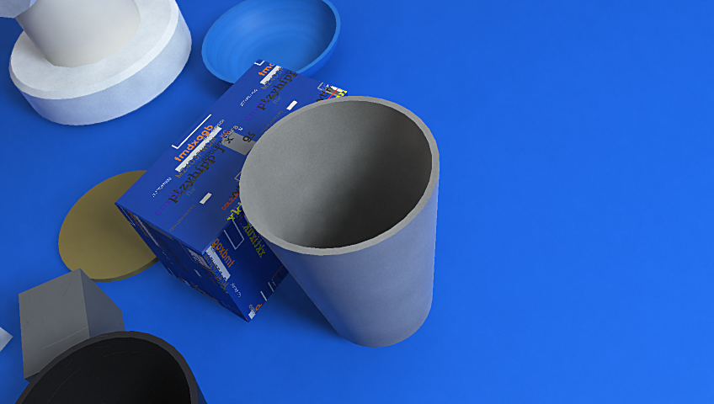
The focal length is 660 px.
Q: how far away is the point at 0,66 from the camera in this shot
a. 26.2 centimetres b. 260.3 centimetres c. 121.1 centimetres d. 56.3 centimetres
A: d
Q: how far away is the bowl seen at 272,37 from the camera in this shot
a. 95.4 centimetres b. 51.3 centimetres
A: b
Q: how far away is the cup seen at 349,199 from the camera in this shot
a. 336.6 centimetres b. 157.9 centimetres c. 34.7 centimetres d. 74.0 centimetres
A: c
Q: how far away is the point at 655,50 from the camera in this shot
a. 28.0 centimetres b. 43.9 centimetres
A: b
Q: how far away is the point at 558,320 from the camera in this shot
a. 33.9 centimetres b. 74.5 centimetres
A: a
